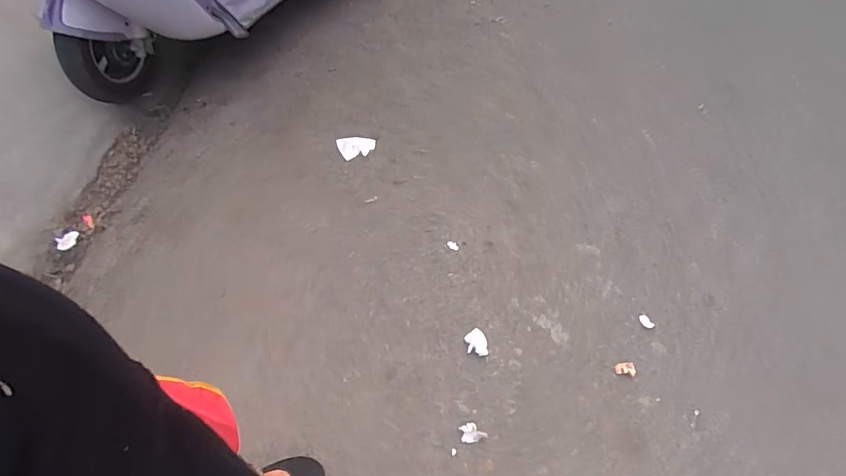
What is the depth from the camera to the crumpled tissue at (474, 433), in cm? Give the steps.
Edge pixels: (460, 435), (488, 435)
Actual span across the view ≈ 6.8 cm
Span in the image = 488 - 460 = 28 px
Focal length ≈ 460 px
Depth = focal length · actual span / span in the image = 460 · 6.8 / 28 = 111.7 cm
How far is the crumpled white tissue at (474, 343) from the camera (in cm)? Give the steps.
Edge pixels: (478, 328), (478, 355)
Actual span across the view ≈ 7.7 cm
Span in the image = 355 - 328 = 27 px
Depth = focal length · actual span / span in the image = 460 · 7.7 / 27 = 131.2 cm
